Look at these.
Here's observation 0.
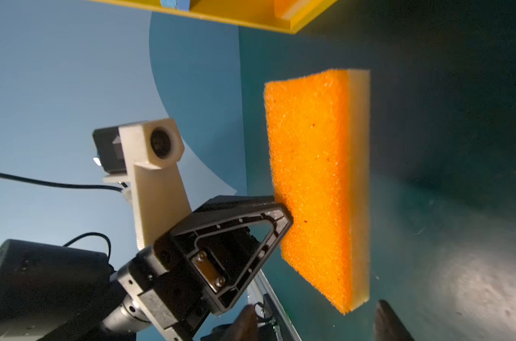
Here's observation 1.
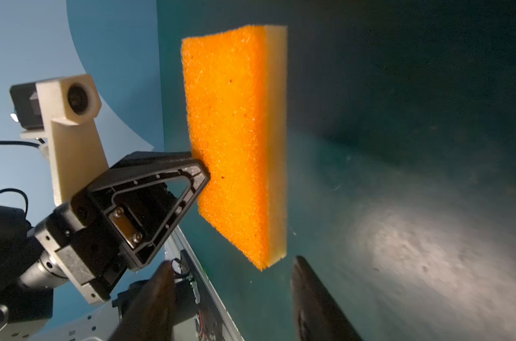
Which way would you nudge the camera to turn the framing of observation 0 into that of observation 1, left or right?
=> right
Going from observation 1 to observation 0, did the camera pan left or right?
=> left
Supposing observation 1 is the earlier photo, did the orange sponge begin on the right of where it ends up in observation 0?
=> no
